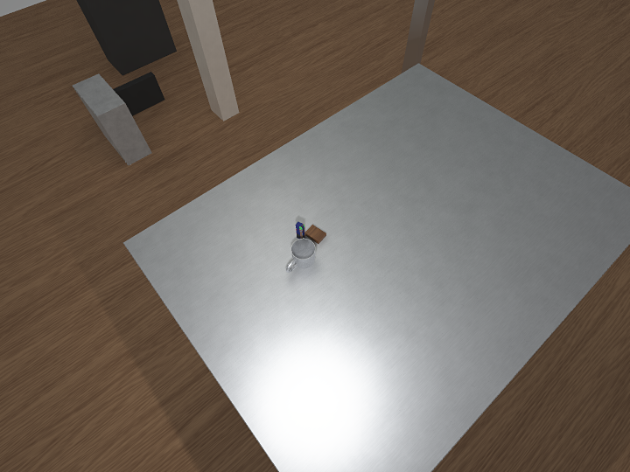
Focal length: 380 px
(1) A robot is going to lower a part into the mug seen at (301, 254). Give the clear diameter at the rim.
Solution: 7 centimeters.
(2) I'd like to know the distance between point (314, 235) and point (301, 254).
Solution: 8 centimeters.
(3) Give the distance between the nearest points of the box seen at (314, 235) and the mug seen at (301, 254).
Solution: 3 centimeters.
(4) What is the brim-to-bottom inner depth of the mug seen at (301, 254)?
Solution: 6 centimeters.
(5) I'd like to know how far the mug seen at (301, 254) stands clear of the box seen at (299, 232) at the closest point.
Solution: 3 centimeters.
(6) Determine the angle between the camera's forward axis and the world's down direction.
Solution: 32 deg.
